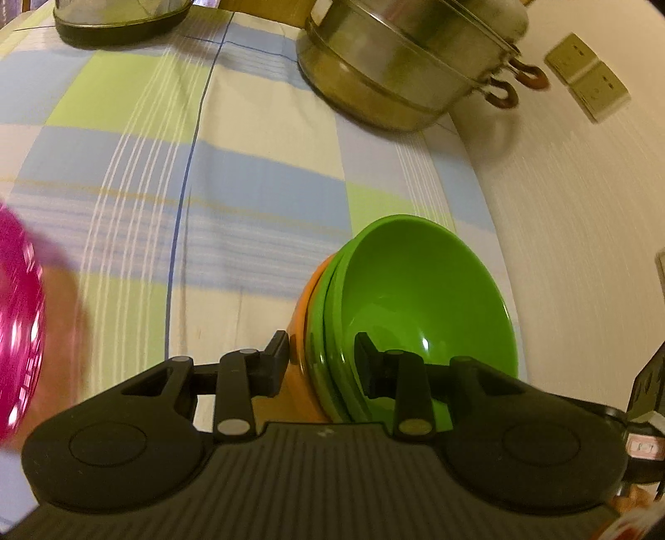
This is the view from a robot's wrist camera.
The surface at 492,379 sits 7.9 centimetres from the camera.
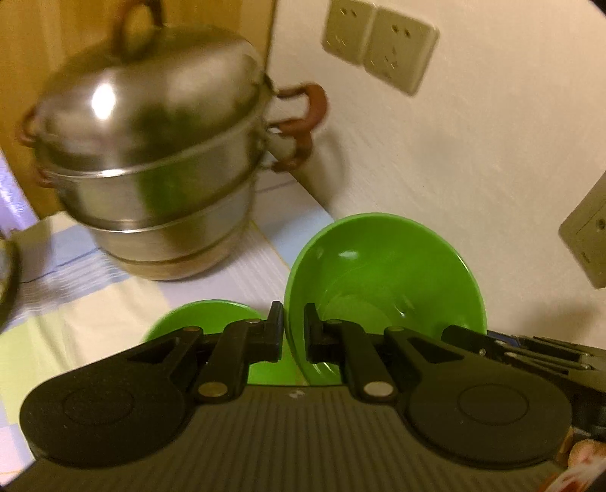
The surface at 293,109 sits 45.8 centimetres from the camera.
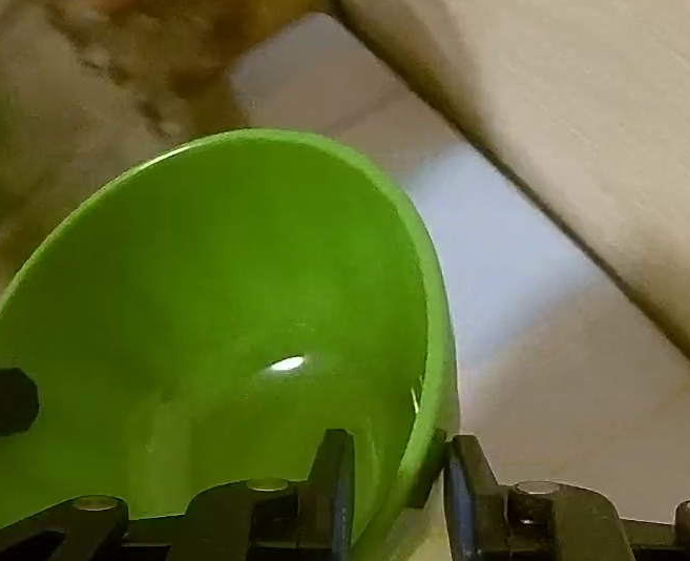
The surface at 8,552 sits 8.1 centimetres from the camera.
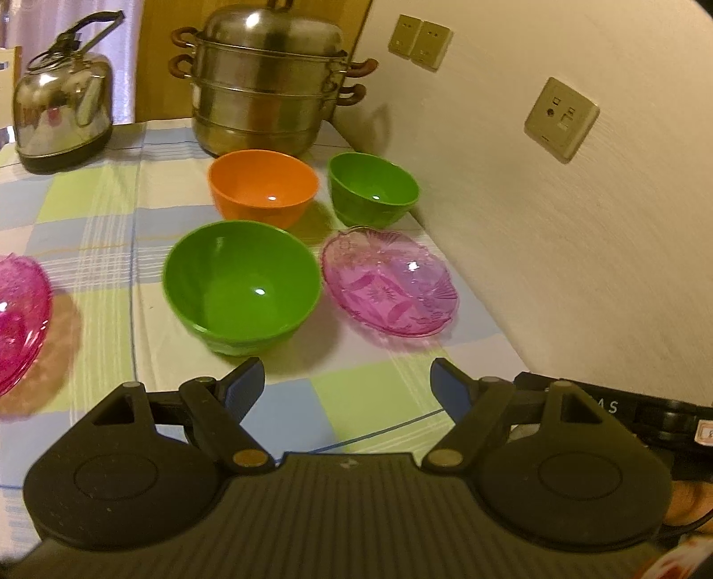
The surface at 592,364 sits 32.5 centimetres from the camera.
